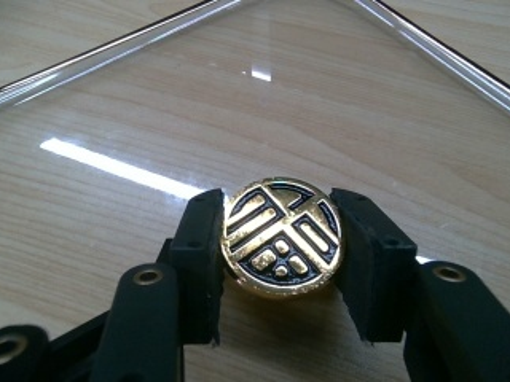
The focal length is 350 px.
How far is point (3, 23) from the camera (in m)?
0.178
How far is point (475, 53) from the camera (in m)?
0.170
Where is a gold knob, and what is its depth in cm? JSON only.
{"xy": [281, 231], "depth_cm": 8.4}
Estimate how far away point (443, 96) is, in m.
0.155
